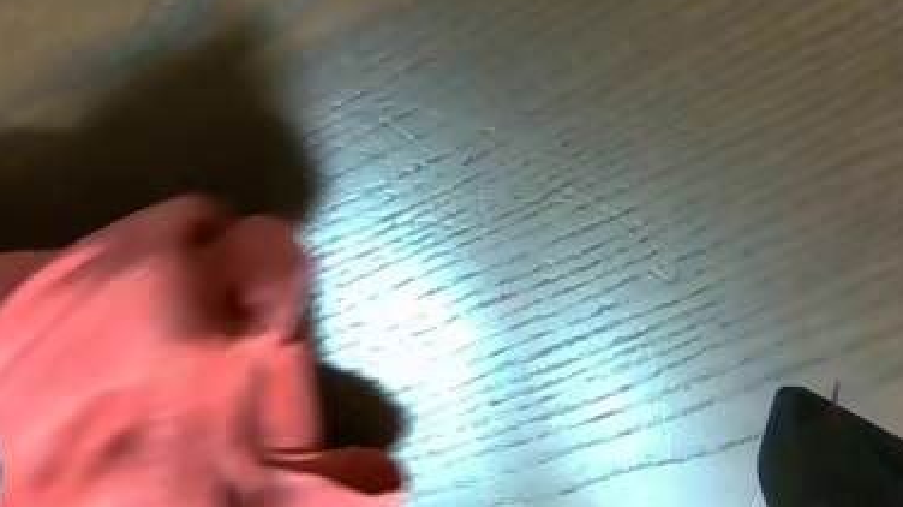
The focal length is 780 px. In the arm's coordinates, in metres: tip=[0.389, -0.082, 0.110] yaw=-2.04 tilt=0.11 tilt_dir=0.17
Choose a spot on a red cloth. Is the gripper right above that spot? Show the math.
Red cloth: at (126, 342)
Where the gripper would land: (406, 152)
Gap right in the picture ≈ -0.068 m
Gap up in the picture ≈ -0.040 m
Picture right, in the arm's axes = (cos(yaw), sin(yaw)) = (cos(-2.04), sin(-2.04)) = (-0.452, -0.892)
Picture up, in the arm's axes = (-sin(yaw), cos(yaw)) = (0.892, -0.452)
Move = gap right · picture right + gap up · picture up = -0.068 · (-0.452, -0.892) + (-0.040) · (0.892, -0.452) = (-0.005, 0.079) m
New position = tip + move = (0.389, -0.082) + (-0.005, 0.079) = (0.384, -0.003) m
Distance to move = √((-0.005)² + 0.079²) = 0.079 m
Lined up (within 0.02 m)? 0.079 ≥ 0.02, so no
